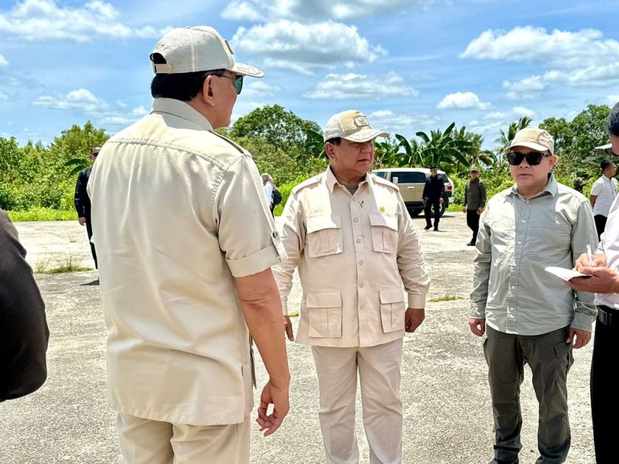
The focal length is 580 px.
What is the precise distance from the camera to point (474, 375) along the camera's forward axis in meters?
4.62

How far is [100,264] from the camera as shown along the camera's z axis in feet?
7.03

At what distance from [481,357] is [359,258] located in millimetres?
2434

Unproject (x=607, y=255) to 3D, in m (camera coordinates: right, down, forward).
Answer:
(1.37, 0.11, 2.54)

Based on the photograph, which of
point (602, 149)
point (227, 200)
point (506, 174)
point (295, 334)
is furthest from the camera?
point (506, 174)

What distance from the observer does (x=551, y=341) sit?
10.2ft

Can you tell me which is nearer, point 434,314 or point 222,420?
point 222,420

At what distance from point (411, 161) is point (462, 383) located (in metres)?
29.9

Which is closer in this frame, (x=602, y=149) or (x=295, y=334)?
(x=602, y=149)

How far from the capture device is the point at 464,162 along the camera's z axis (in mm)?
33021

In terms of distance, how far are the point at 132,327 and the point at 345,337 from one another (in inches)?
55.3

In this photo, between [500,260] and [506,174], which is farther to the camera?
[506,174]

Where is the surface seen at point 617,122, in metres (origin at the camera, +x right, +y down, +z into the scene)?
(1.30, -0.46, 2.33)

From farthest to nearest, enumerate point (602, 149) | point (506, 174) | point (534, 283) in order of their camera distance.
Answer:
point (506, 174) > point (602, 149) > point (534, 283)

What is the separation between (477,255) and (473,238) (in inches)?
383

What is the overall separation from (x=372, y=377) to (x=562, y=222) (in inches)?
54.0

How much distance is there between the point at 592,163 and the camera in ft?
137

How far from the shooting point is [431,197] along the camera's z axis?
15.5 m

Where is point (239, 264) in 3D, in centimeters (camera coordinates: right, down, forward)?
(-23, 11, 194)

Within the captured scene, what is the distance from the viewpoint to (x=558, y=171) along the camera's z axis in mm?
37796

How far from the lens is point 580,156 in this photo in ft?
163

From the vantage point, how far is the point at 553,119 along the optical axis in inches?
2354

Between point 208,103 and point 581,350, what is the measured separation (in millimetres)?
4376
